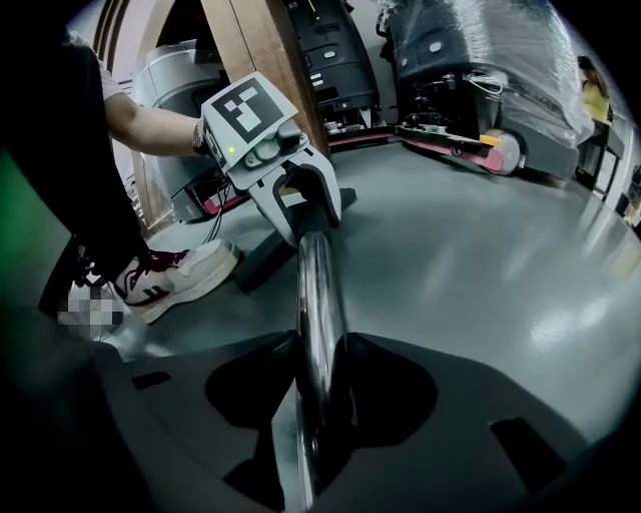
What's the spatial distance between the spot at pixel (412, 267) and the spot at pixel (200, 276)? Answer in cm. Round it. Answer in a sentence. In the real scene, the spot at pixel (412, 267) and the spot at pixel (200, 276) are separated by 30 cm, point to point.
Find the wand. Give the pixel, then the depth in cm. (315, 292), 11 cm
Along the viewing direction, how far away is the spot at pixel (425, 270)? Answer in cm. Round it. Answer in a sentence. The spot at pixel (425, 270) lies at roughly 15 cm from the camera.
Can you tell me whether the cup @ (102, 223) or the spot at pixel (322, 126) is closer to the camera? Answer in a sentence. I can't see the cup here.
